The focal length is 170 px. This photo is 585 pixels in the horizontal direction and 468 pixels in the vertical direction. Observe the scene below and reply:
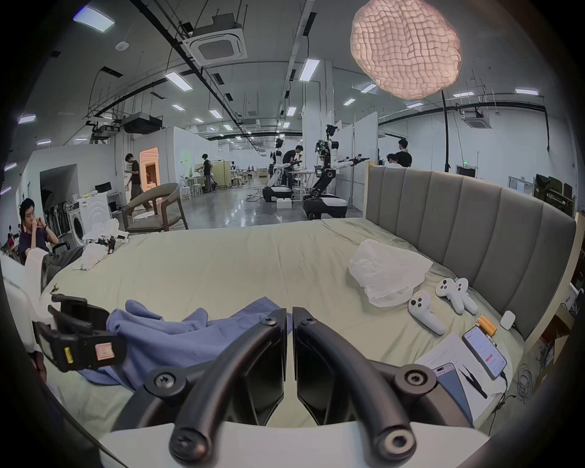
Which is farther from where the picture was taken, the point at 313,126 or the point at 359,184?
the point at 313,126

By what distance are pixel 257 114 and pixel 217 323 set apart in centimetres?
880.2

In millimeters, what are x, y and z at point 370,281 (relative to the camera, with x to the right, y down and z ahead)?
(204, 124, 419)

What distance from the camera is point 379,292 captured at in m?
0.391

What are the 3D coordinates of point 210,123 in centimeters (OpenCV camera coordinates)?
(-381.9, -513.7, 637.6)

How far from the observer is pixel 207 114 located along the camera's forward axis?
232.21 inches

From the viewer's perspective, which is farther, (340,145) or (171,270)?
(340,145)

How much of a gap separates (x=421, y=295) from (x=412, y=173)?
0.565 metres

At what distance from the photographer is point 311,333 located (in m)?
0.073

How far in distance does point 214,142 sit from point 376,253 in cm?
834.3

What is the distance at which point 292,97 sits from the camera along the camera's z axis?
5.487m

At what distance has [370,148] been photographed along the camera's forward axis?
2.395 meters

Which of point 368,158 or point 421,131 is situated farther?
point 421,131

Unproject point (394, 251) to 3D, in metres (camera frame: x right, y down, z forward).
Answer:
(0.336, 0.056, 0.509)

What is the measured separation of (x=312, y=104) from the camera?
4942 mm

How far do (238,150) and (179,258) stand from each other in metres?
7.606

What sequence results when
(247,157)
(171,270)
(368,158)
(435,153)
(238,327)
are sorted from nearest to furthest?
(238,327)
(171,270)
(368,158)
(435,153)
(247,157)

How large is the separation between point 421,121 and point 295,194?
21.488 ft

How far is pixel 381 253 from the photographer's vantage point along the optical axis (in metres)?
0.495

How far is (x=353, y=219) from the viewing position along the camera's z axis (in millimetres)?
1062

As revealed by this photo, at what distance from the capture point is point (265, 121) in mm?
6993

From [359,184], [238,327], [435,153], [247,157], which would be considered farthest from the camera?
[247,157]

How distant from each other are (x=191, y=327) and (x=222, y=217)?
3218 mm
